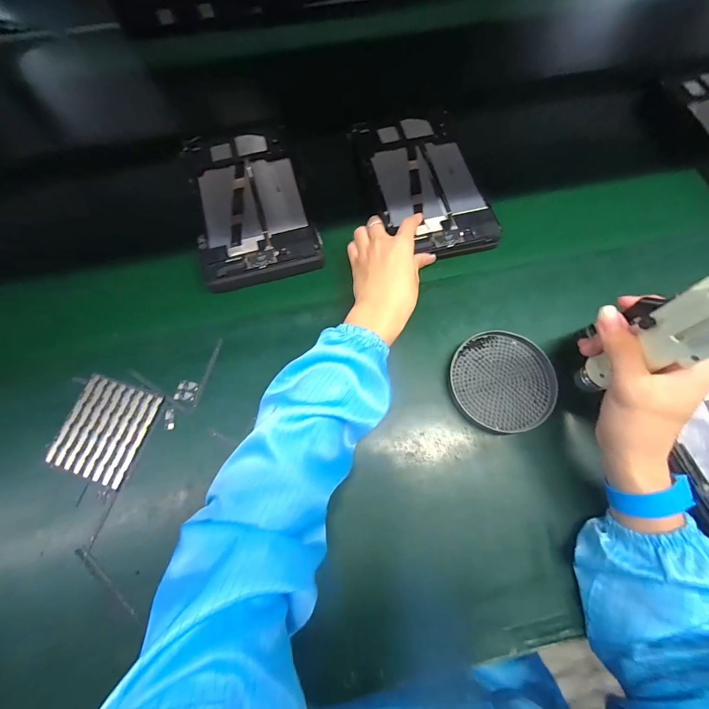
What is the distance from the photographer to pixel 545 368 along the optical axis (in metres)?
0.37

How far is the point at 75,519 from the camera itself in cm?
34.8

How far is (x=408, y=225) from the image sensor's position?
1.293ft

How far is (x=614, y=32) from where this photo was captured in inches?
52.29

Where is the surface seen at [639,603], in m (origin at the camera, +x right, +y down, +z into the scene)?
(0.237, 0.207, 0.273)

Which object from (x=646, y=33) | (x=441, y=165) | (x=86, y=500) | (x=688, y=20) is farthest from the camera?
(x=646, y=33)

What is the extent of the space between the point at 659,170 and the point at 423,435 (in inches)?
23.89

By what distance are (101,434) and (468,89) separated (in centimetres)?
92.7

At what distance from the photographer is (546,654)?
634 mm

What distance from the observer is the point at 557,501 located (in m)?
0.34

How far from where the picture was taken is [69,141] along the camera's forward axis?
0.81 m

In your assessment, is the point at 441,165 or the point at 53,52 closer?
the point at 441,165

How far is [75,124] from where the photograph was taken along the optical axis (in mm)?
826

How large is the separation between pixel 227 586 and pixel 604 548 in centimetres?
30.8

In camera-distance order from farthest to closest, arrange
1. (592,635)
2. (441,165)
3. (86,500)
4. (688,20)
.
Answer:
(688,20) > (441,165) > (86,500) > (592,635)

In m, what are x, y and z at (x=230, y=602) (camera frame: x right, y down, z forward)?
(-0.070, 0.141, 0.186)

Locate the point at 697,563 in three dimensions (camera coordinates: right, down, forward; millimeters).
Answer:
(264, 161, 253)

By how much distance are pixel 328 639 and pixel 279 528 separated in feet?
0.55

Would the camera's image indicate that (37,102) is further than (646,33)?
No

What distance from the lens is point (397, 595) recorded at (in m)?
0.34

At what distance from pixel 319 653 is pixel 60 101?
1206 millimetres

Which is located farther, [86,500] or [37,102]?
[37,102]

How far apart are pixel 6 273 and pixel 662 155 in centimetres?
120.8
